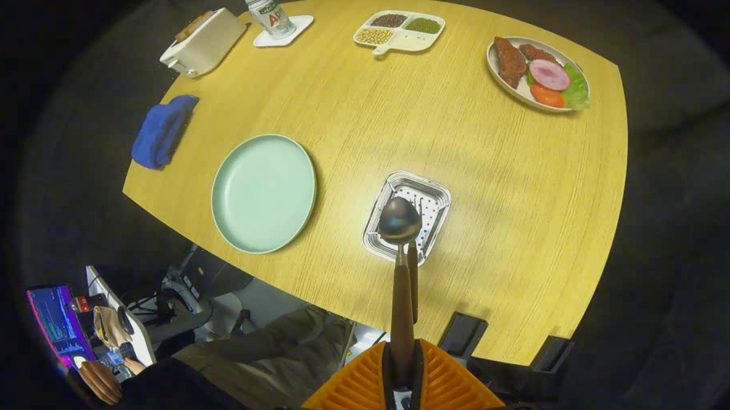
> Estimate how far the pale green plate @ x=264, y=193 lies from the spoon @ x=399, y=219 in the physical scene. [meters] Roughly is fine. Reply in plain English.
Straight line: 0.31 metres.
> Camera-wise, the pale green plate @ x=264, y=193 or the spoon @ x=399, y=219, which is closer? Reply in plain English.
The spoon is closest.
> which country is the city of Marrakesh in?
Marrakesh is in Morocco.
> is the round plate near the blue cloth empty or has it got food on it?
It's empty.
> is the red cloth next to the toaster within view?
The cloth there is blue, not red.
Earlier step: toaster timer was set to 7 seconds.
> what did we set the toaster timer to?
7 seconds
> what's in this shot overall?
A gripper with orange fingers holds a dark utensil over a wooden table set with plates, food, a metal tray, a toaster and a blue cloth.
